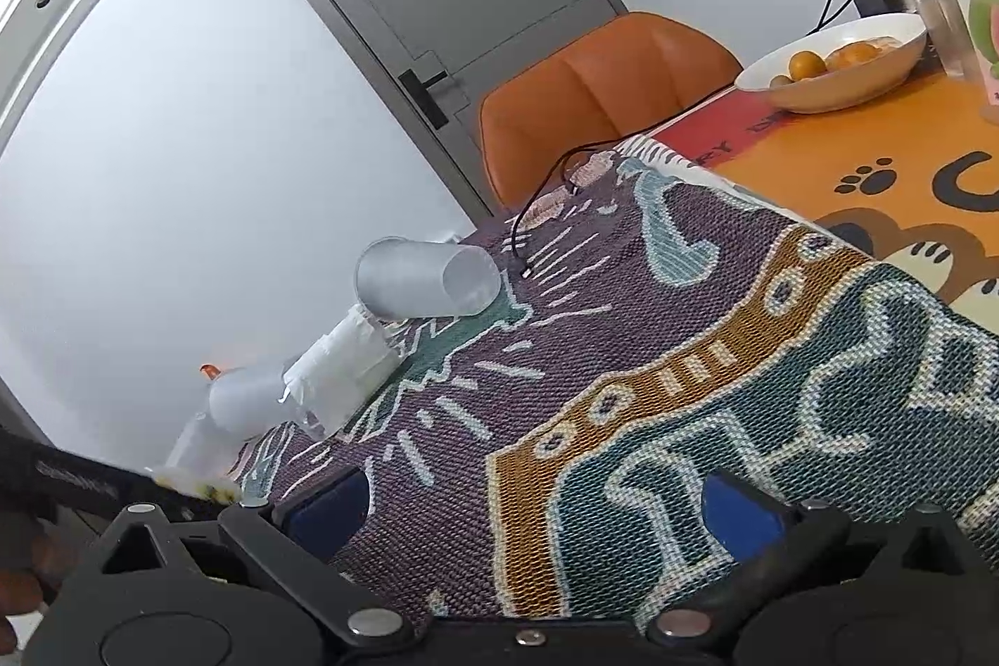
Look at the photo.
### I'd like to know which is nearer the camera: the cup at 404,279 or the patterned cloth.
The patterned cloth.

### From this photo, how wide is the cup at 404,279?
6.2cm.

